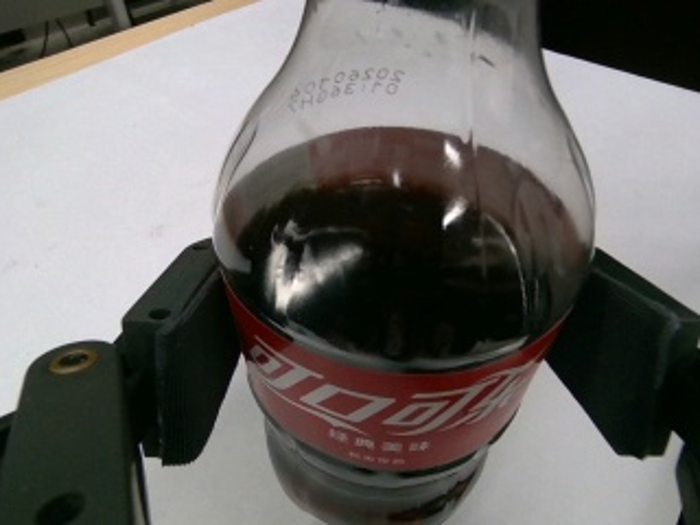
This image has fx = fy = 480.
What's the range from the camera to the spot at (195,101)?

About 379 mm

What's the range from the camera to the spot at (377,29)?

About 64 mm

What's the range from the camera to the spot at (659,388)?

About 77 mm

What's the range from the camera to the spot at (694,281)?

About 261 mm

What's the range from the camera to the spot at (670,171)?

About 329 mm

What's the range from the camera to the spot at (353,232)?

About 70 mm

